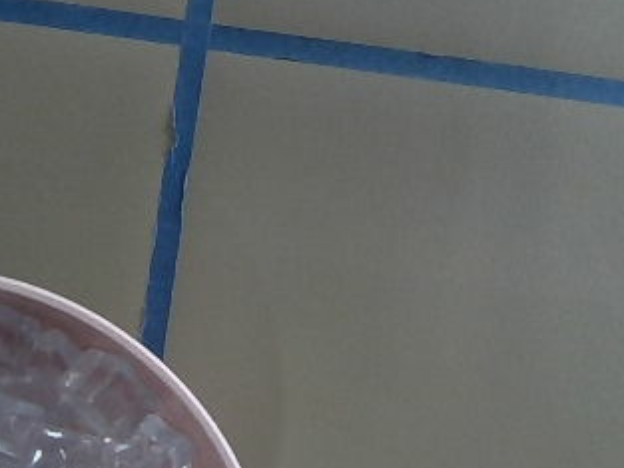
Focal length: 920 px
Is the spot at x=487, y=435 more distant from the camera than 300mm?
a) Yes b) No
a
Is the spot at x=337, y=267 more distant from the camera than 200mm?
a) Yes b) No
a
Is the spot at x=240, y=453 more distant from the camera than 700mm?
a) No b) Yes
a
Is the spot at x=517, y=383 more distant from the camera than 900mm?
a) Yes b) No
b
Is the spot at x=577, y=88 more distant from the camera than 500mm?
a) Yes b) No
b
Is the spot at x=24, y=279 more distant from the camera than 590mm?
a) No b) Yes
a
